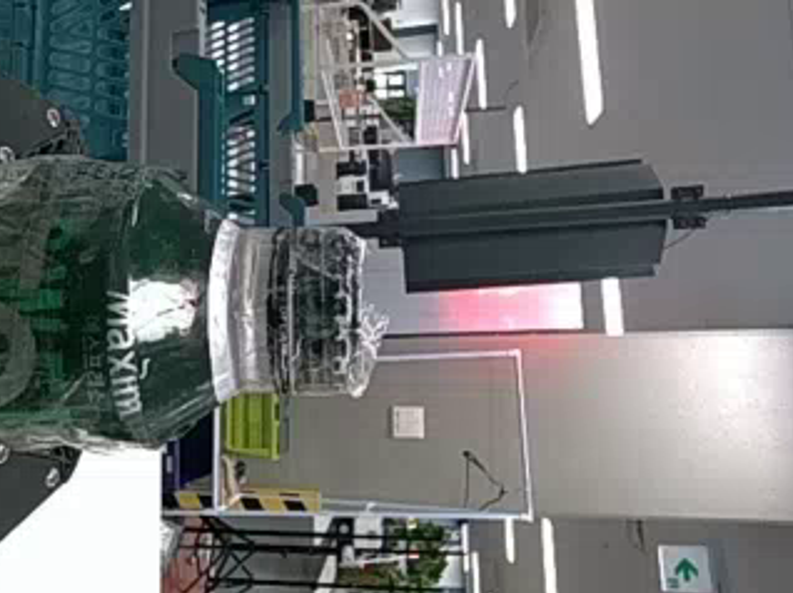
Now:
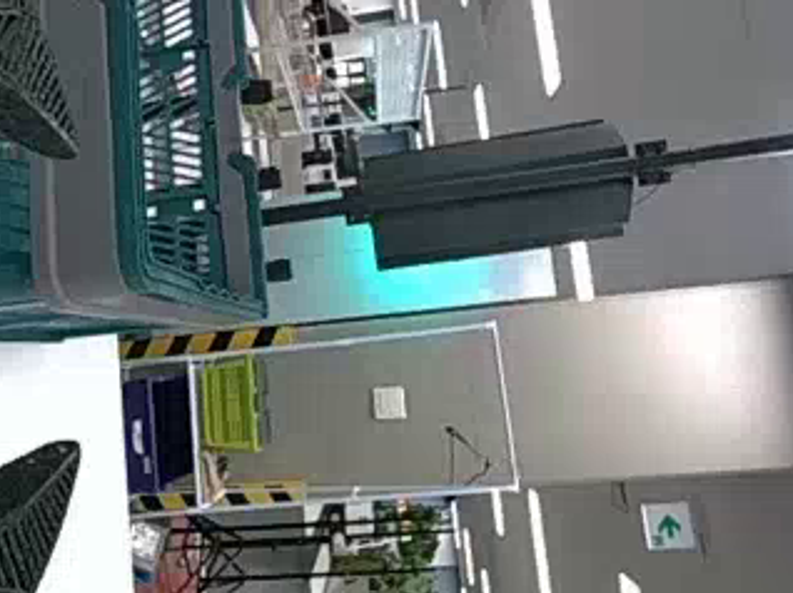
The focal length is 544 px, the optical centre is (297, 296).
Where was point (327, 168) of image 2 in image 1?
[361, 179]
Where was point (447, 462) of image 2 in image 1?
[462, 486]
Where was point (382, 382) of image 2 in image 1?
[403, 401]
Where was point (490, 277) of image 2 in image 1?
[516, 306]
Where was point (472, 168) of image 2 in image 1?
[507, 201]
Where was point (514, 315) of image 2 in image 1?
[539, 345]
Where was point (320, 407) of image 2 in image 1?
[339, 421]
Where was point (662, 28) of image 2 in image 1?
[710, 65]
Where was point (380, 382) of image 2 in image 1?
[400, 401]
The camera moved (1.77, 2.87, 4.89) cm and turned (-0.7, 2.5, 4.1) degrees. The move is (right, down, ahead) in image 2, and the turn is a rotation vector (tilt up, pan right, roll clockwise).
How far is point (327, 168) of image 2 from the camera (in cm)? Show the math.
Same point in image 1: (361, 179)
Lens distortion: small
Without the rotation = (361, 179) rotated by (0.7, -2.5, -4.1) degrees = (328, 169)
Parallax in x = 328 - 327 = 1 px, too small to triangulate
Depth ≈ 820.5 cm
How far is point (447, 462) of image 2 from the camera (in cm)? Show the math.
Same point in image 1: (462, 486)
Lens distortion: small
Without the rotation = (462, 486) rotated by (0.7, -2.5, -4.1) degrees = (448, 465)
Parallax in y = 465 - 462 = 3 px, too small to triangulate
Depth ≈ 210.7 cm
